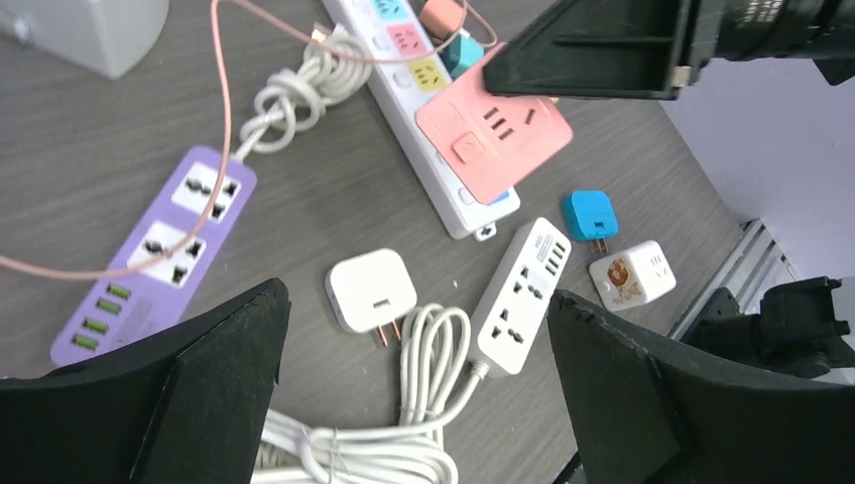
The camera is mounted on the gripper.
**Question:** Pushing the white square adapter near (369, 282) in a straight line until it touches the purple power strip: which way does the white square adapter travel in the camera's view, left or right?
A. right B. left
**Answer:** B. left

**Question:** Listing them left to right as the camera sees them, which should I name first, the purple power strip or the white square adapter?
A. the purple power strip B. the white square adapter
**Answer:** A. the purple power strip

